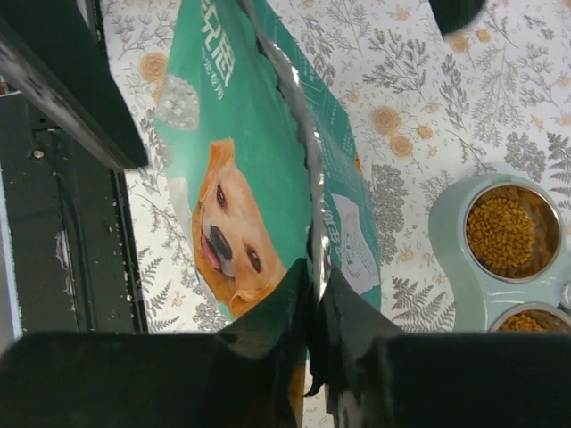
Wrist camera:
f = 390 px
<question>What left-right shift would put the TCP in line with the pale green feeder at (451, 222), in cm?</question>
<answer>Right 16.0 centimetres</answer>
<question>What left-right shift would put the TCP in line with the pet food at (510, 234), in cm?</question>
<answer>Right 24.0 centimetres</answer>
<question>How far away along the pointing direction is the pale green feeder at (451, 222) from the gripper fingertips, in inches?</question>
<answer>Approximately 8.2 inches</answer>
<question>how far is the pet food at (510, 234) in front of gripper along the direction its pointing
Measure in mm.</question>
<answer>Approximately 208 millimetres</answer>
